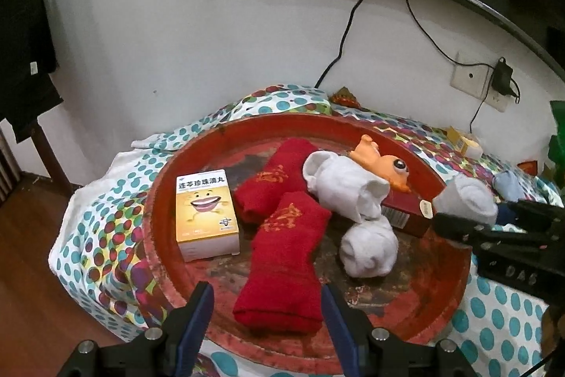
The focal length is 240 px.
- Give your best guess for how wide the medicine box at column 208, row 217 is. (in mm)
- approx. 50 mm
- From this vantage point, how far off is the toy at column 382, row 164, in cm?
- approx. 23.6 cm
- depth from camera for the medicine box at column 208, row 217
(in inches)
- approx. 7.7 in
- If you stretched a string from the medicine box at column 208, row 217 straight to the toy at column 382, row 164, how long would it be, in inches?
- approx. 7.4 in
